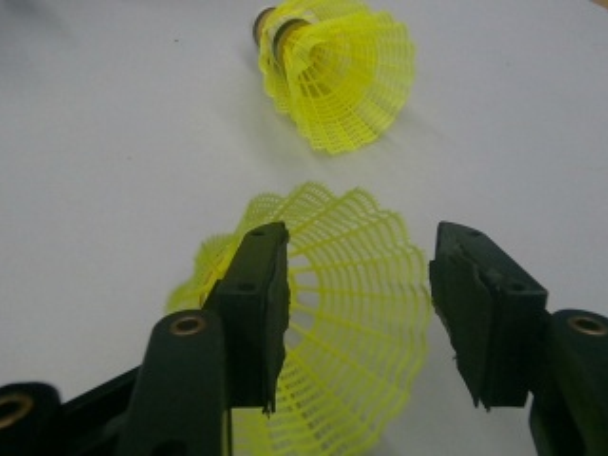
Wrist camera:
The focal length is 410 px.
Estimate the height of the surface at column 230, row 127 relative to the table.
approximately 0.000 m

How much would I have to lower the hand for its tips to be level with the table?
approximately 0.051 m

